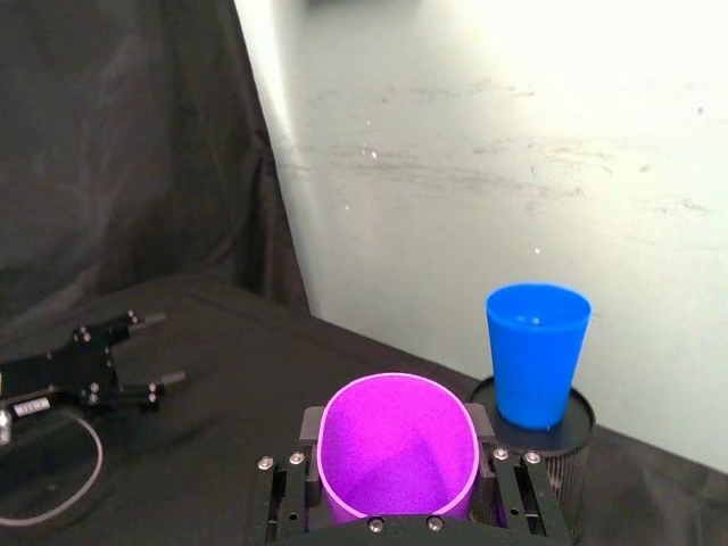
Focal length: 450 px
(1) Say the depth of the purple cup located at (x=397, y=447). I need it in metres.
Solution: 0.169 metres
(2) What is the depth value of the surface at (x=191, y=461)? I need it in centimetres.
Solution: 42.0 centimetres
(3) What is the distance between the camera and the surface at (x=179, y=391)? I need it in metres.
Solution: 0.521 metres
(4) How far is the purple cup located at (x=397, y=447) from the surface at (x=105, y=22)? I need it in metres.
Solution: 0.819 metres
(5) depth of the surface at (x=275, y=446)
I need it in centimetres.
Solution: 43.0 centimetres
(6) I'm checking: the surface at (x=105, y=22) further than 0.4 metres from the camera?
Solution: yes
